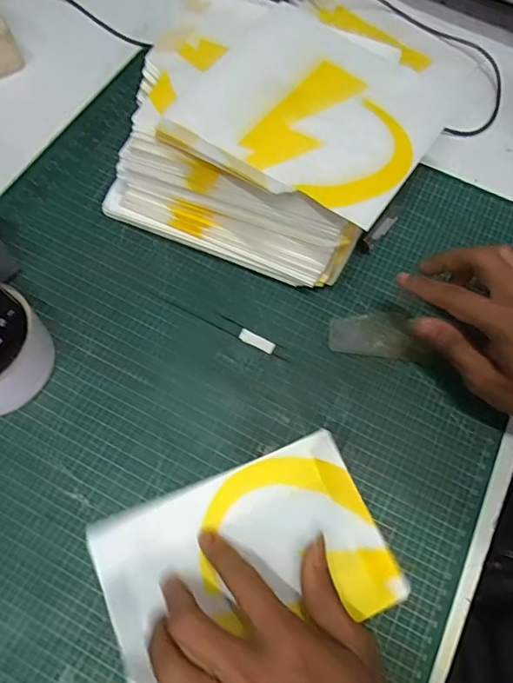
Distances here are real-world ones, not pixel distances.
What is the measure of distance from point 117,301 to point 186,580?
207mm

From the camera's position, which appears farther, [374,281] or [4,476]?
[374,281]

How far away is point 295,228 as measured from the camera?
0.390m

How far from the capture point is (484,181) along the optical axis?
0.466m

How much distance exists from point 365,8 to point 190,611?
619 mm

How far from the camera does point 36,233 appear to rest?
1.357ft

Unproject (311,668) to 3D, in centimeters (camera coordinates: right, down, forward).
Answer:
(2.8, 16.5, 25.2)

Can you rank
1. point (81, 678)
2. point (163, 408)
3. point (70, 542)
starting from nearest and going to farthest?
1. point (81, 678)
2. point (70, 542)
3. point (163, 408)

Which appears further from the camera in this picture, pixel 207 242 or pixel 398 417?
pixel 207 242

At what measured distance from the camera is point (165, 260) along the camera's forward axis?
41.2 cm

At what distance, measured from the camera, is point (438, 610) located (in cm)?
31.6

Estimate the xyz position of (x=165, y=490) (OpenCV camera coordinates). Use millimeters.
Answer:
(-61, 100, 336)

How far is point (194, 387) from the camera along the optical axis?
0.365 meters

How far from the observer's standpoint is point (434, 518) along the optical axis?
0.339 metres

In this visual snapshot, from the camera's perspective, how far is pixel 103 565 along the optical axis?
1.024ft

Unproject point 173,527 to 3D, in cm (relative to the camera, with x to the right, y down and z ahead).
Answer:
(-5.4, 12.1, 32.6)

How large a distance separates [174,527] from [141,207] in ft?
0.826

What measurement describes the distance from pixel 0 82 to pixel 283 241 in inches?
13.40

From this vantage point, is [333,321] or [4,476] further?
[333,321]

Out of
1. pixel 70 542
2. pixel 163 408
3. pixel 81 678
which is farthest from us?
pixel 163 408

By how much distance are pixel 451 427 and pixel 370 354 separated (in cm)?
7.9

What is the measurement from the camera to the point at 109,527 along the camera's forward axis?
322 mm

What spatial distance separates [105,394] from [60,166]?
0.226 meters
